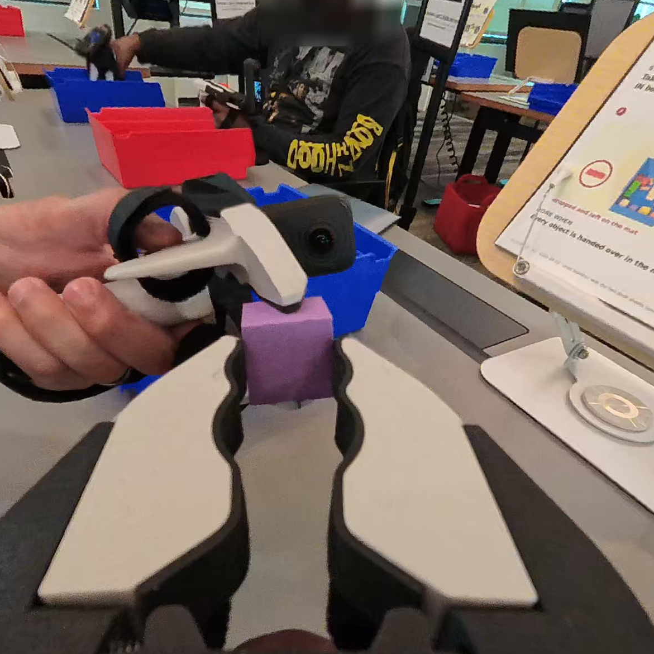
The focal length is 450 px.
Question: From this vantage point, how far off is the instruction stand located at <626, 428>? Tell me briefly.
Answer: Depth: 0.434 metres.

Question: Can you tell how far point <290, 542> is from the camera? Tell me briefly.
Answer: 0.294 metres.

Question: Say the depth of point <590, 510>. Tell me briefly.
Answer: It's roughly 0.359 metres from the lens.

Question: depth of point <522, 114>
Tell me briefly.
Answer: It's roughly 2.373 metres from the lens.

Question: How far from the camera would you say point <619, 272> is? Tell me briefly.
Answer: Estimated at 0.364 metres.

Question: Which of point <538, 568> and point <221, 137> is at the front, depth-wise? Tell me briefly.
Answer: Point <538, 568> is in front.

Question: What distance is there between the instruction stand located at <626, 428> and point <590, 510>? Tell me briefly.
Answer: I get 0.114 metres.

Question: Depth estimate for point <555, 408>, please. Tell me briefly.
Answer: Maybe 0.455 metres.

